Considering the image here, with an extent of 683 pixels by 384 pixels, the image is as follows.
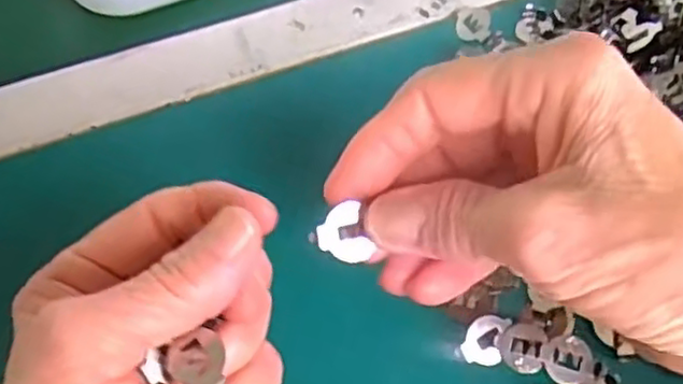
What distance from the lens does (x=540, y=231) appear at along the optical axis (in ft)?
0.582

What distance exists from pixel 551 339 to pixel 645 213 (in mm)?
106

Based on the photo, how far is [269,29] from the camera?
14.21 inches

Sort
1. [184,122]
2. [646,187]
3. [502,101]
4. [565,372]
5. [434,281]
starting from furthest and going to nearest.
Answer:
[184,122] → [565,372] → [434,281] → [502,101] → [646,187]

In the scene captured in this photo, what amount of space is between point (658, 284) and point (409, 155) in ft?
0.257

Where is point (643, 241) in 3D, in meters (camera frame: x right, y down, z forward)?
(0.068, 0.011, 0.167)

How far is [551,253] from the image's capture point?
177 mm

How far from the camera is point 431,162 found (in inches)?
8.98

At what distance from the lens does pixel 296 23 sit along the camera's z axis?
36.3cm

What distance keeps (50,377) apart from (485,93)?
5.29 inches

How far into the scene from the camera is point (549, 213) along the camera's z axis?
176mm

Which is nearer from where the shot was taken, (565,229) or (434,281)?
(565,229)

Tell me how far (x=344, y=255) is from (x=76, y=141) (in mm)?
173

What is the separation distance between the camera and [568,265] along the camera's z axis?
176 millimetres

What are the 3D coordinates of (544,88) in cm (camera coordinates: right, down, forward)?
(5.2, -2.6, 19.0)

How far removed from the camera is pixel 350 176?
220 millimetres

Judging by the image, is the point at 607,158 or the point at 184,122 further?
the point at 184,122

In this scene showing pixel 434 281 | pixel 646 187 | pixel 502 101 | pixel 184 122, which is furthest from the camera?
pixel 184 122

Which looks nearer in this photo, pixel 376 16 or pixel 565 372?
pixel 565 372

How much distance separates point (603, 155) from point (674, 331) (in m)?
0.044

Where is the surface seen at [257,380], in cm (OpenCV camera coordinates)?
(-2.5, 5.7, 22.7)

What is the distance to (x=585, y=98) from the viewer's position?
18.3cm

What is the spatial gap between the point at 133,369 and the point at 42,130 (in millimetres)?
179
